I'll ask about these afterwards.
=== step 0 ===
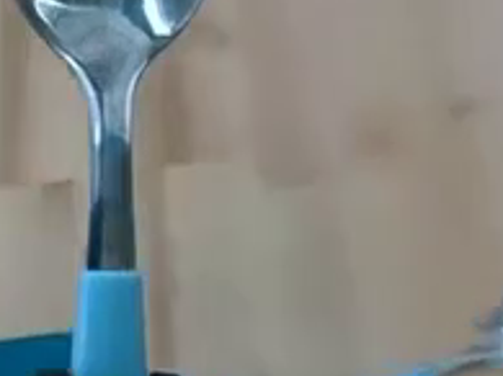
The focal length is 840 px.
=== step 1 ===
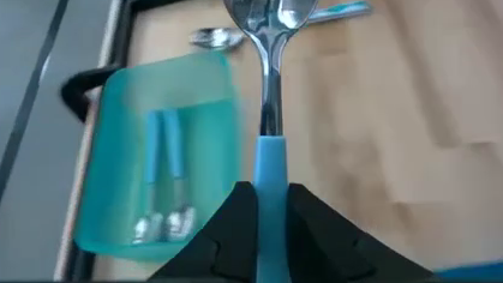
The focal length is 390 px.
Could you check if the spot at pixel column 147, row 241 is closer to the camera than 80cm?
yes
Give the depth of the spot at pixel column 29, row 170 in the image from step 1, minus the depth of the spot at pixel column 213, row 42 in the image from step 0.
111.7cm
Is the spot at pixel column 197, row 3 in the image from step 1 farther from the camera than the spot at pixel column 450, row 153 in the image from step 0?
yes
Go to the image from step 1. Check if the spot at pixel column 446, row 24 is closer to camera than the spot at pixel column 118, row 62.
yes
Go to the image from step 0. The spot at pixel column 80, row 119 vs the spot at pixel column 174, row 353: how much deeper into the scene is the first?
6.3cm
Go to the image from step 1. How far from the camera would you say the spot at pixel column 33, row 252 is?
135.5cm
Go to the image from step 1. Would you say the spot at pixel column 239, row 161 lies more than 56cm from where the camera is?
no
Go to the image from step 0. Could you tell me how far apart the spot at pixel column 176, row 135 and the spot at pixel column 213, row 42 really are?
5.8cm
